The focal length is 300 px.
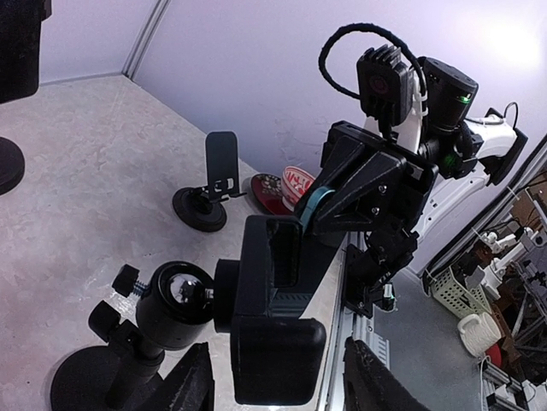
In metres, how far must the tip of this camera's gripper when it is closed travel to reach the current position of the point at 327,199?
0.123

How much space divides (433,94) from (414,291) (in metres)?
0.595

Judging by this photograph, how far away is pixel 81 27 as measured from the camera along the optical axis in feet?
1.562

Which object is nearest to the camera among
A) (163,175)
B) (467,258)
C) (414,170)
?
(414,170)

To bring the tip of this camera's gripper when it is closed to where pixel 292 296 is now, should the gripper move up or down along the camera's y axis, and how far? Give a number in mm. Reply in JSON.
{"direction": "down", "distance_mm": 24}

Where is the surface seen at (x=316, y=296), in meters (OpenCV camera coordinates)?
(0.069, 0.148, 0.477)

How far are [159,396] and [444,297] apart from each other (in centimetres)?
83.8

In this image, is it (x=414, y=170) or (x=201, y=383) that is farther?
(x=414, y=170)

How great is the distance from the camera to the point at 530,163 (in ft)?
1.856

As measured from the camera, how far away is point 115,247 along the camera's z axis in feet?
1.080

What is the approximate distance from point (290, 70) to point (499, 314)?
3385mm

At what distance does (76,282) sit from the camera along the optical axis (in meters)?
0.264

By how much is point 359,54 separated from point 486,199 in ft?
1.590

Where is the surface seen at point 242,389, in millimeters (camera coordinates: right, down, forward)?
(-9, 50, 72)

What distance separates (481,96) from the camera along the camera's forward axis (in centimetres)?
55.6

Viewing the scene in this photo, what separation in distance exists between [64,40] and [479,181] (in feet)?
2.800

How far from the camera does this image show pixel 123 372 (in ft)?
0.447

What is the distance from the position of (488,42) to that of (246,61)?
22.96 inches

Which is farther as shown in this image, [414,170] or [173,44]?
[173,44]

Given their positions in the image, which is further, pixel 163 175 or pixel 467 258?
pixel 467 258

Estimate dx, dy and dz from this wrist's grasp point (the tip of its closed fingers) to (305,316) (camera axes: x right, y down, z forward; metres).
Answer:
(0.045, 0.114, 0.336)

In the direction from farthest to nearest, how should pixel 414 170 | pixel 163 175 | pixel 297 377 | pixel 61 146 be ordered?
pixel 163 175
pixel 61 146
pixel 414 170
pixel 297 377

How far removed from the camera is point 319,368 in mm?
73

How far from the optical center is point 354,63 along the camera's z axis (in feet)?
2.008

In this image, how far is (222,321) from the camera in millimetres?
95

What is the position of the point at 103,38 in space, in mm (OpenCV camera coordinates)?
(-406, -398, 562)

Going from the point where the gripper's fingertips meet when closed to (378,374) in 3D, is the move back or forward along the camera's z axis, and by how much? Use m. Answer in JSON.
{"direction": "back", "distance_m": 0.026}
